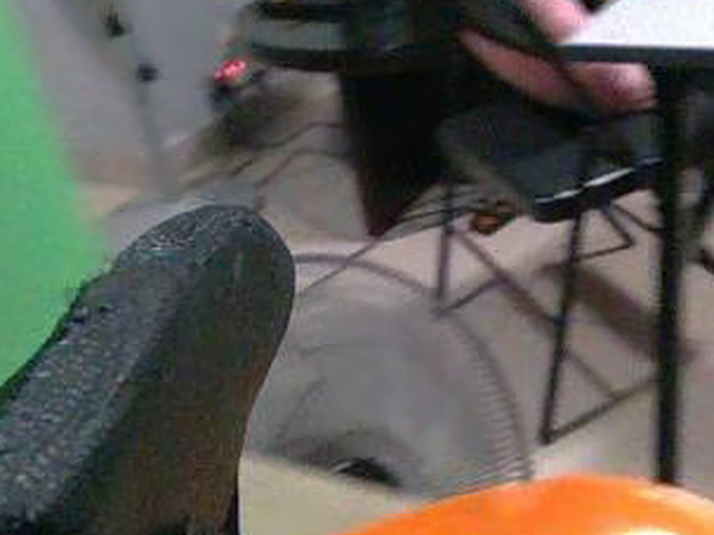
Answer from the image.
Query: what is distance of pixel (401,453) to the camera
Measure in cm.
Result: Maybe 85.3cm.
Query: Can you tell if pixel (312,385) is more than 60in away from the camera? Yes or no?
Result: No.
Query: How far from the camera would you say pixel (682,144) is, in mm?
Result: Looks like 753mm.
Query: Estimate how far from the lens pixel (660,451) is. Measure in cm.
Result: 87.2cm, roughly.
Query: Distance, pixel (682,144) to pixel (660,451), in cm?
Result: About 29.4cm apart.
